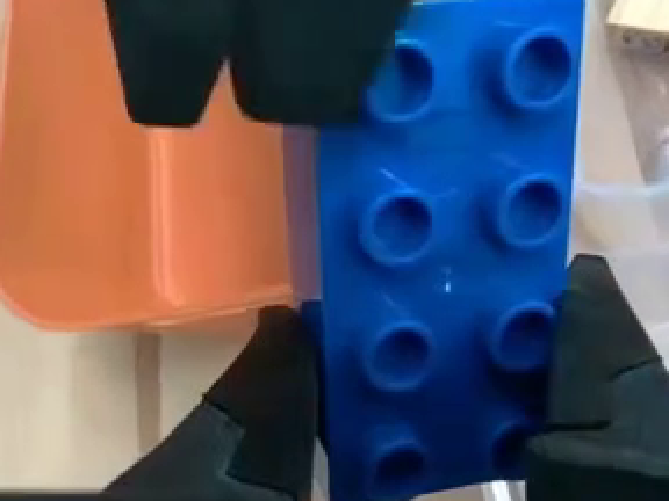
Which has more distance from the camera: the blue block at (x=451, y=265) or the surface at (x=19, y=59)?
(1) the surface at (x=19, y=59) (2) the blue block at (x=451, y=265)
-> (1) the surface at (x=19, y=59)
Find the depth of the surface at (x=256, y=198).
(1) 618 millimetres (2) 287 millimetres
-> (2) 287 millimetres
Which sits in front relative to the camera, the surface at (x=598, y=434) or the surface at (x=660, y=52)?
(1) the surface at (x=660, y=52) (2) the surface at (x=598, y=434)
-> (2) the surface at (x=598, y=434)
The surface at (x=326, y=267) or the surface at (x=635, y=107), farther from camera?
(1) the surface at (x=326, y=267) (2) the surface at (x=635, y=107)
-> (2) the surface at (x=635, y=107)
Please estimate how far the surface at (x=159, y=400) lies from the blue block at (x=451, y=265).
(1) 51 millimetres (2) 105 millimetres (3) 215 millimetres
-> (3) 215 millimetres
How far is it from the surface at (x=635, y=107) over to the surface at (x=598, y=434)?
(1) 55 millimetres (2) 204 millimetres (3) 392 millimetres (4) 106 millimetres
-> (2) 204 millimetres
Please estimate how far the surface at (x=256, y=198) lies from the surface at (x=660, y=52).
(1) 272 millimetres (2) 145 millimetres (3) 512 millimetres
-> (2) 145 millimetres
